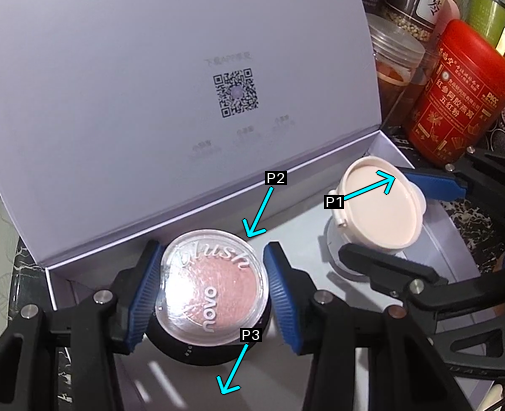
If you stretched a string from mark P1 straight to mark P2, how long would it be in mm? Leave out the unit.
98
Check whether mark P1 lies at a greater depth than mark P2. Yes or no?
No.
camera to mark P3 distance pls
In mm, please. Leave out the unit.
122
